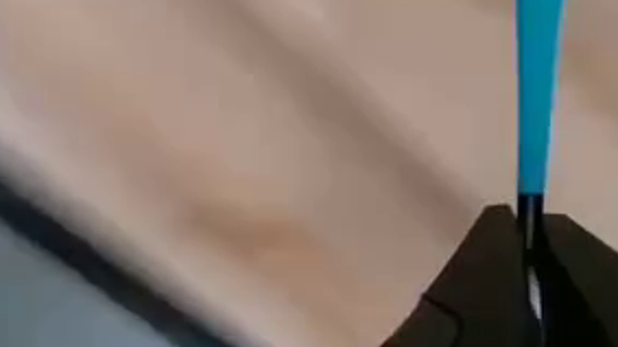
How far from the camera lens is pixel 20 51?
179 millimetres

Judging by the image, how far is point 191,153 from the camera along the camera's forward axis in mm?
181

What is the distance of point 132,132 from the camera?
18.4 centimetres

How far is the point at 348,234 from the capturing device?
179mm

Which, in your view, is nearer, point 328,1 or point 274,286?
point 328,1

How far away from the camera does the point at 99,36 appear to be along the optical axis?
16.7cm

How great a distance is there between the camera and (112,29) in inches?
6.46

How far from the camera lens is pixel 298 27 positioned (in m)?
0.144

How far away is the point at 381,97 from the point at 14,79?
0.093 meters

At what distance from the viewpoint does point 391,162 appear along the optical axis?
0.158 m

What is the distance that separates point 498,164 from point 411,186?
2.2 centimetres

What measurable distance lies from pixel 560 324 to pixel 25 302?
0.699 feet

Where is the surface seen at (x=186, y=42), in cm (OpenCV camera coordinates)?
(-2.5, -2.8, 15.8)

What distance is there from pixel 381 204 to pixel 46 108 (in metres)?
0.085

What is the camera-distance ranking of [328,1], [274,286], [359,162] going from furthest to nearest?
1. [274,286]
2. [359,162]
3. [328,1]

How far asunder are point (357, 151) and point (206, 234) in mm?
58

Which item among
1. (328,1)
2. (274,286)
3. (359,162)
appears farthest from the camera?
(274,286)

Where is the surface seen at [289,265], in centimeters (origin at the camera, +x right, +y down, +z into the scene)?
(-0.4, 2.4, 19.6)

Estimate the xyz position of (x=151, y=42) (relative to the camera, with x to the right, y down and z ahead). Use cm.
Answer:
(-3.3, -2.9, 16.2)

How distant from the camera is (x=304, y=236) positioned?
0.186 m

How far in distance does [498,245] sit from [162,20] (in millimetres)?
97

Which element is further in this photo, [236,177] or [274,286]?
[274,286]
